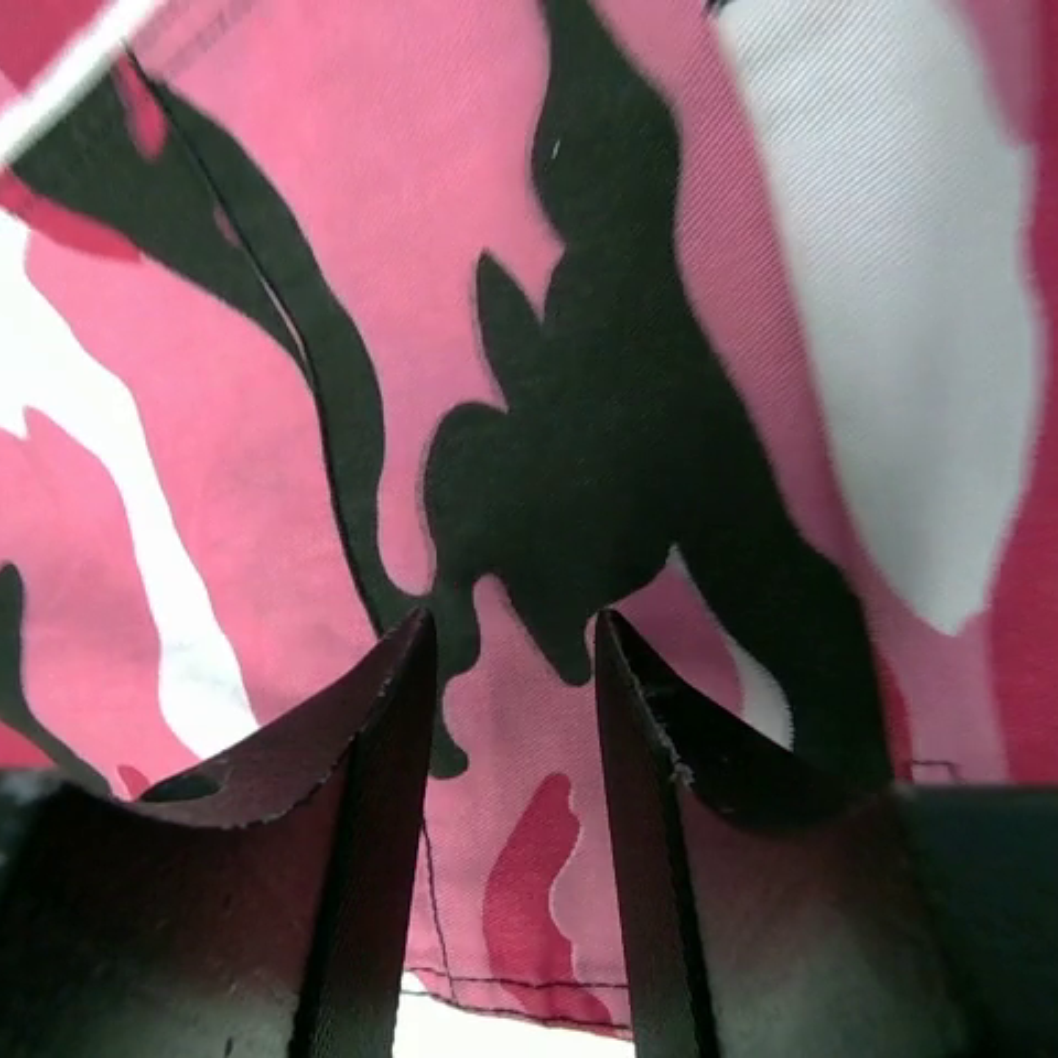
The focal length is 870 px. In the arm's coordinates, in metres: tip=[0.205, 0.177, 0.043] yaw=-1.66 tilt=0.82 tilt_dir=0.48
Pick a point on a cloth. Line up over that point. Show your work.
Cloth: pixel (781, 329)
Where the gripper would land: (521, 627)
Error right in the image ≈ 0.041 m
Error up in the image ≈ 0.052 m
Image right, in the arm's axes = (cos(yaw), sin(yaw)) = (cos(-1.66), sin(-1.66)) = (-0.089, -0.996)
Image up, in the arm's axes = (-sin(yaw), cos(yaw)) = (0.996, -0.089)
Move = error right × image right + error up × image up = 0.041 × (-0.089, -0.996) + 0.052 × (0.996, -0.089) = (0.048, -0.045) m
Target = tip + move = (0.205, 0.177) + (0.048, -0.045) = (0.253, 0.132) m
Distance to move = √(0.048² + (-0.045)²) = 0.066 m
Already lined up (within 0.02 m)? 0.066 ≥ 0.02, so no
